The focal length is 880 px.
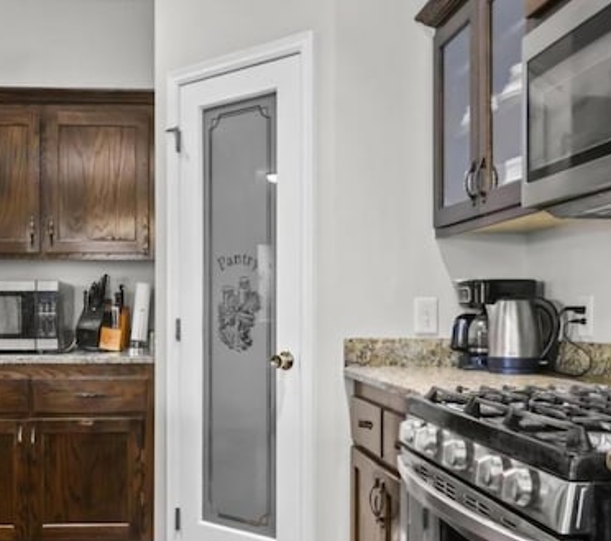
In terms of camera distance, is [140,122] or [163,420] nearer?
[163,420]

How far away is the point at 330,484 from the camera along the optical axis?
302 cm

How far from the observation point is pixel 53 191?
14.0 feet

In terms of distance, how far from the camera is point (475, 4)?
263 centimetres

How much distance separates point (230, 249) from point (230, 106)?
55 cm

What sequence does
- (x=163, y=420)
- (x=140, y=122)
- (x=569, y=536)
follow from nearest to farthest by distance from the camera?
1. (x=569, y=536)
2. (x=163, y=420)
3. (x=140, y=122)

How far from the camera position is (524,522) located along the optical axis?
1.25m

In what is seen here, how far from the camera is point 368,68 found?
309cm

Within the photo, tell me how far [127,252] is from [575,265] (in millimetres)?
2338

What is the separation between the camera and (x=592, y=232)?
2.56m

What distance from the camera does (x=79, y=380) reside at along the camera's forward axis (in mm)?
3862

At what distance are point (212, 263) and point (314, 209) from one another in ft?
1.89

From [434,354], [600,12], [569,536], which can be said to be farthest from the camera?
[434,354]

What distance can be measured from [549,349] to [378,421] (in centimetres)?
57

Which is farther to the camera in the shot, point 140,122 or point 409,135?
point 140,122

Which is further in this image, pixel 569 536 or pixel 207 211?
pixel 207 211

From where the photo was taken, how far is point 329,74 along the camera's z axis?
121 inches

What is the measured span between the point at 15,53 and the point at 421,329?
283cm

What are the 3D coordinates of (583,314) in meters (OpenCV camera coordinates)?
(0.83, 0.13, 2.59)

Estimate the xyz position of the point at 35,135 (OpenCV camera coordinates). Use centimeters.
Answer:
(-129, -64, 428)

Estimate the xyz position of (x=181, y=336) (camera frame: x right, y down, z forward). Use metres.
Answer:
(-0.50, 0.27, 3.56)

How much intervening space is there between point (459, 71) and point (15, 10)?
2.82m

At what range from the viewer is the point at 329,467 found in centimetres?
303
